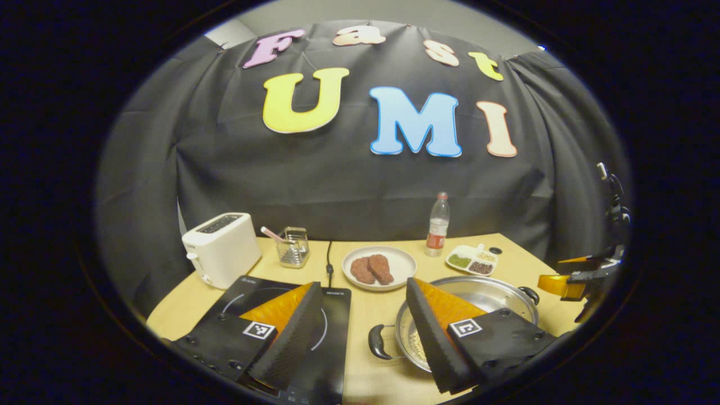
What's the range from the camera to the surface at x=416, y=126?
Options: 0.379 m | 0.582 m
0.582 m

Is it the case that the surface at x=355, y=325 is closer to the camera than the surface at x=288, y=194?
Options: No | Yes
Yes

Looking at this photo, is the surface at x=257, y=117 or the surface at x=262, y=210 farther from where the picture was taken?
Options: the surface at x=262, y=210 | the surface at x=257, y=117
the surface at x=262, y=210

So how far is the surface at x=426, y=158 from the surface at x=355, y=325?
Options: 0.393 m | 0.631 m | 1.012 m
0.631 m

